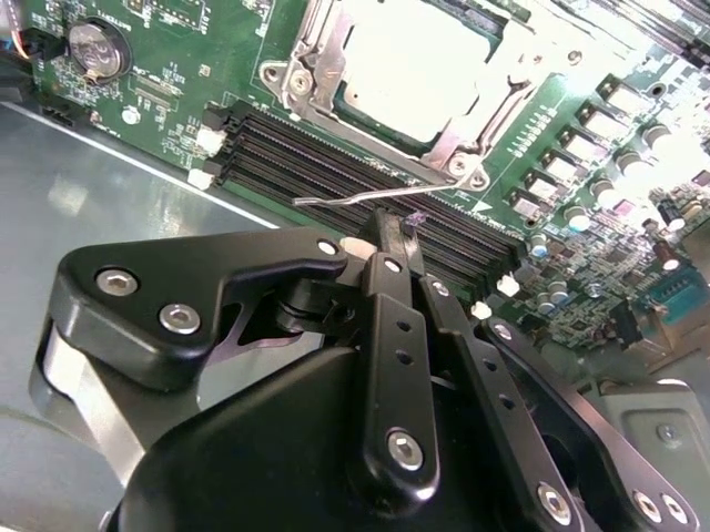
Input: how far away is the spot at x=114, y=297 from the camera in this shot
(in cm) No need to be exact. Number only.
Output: 7
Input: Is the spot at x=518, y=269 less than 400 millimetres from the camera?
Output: Yep.
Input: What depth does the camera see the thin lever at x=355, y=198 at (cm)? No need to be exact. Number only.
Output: 20
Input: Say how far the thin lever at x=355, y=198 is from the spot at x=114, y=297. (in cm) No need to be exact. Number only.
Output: 14
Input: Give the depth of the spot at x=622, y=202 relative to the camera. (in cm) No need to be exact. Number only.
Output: 18
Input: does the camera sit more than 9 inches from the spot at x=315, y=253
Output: Nope.
